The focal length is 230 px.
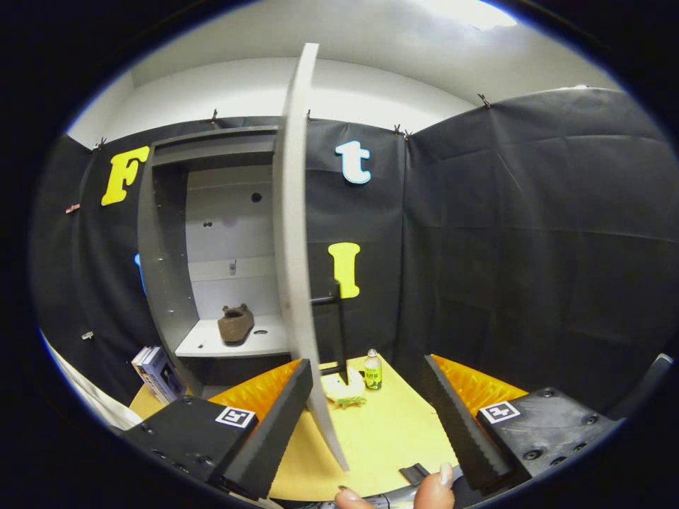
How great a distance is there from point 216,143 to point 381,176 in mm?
878

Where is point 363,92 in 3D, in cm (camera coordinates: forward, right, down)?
(107.1, 10.3, -112.9)

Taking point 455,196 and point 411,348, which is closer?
point 455,196

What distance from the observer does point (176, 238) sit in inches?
23.63

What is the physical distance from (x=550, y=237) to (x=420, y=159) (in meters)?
0.81

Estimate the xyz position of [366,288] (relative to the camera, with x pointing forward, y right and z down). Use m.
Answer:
(1.173, 0.134, 0.202)

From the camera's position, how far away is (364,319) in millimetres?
1184

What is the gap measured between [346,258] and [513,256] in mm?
748

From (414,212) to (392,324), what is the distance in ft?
2.39

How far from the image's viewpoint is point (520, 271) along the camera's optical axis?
0.63 m

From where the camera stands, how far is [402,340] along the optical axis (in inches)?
48.30

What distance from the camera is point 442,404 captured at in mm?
86

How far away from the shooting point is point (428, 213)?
1.07m

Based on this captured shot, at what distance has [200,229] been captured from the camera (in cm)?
69.3

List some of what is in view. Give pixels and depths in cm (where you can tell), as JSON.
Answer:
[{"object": "brown shoe", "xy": [235, 323], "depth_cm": 54.5}, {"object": "shoe cabinet", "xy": [165, 283]}, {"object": "open door", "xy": [295, 233]}]

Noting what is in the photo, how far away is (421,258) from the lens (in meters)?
1.13

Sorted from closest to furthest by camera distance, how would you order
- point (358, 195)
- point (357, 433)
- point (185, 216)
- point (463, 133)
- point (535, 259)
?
point (357, 433) < point (535, 259) < point (185, 216) < point (463, 133) < point (358, 195)

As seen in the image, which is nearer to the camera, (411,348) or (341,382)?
(341,382)
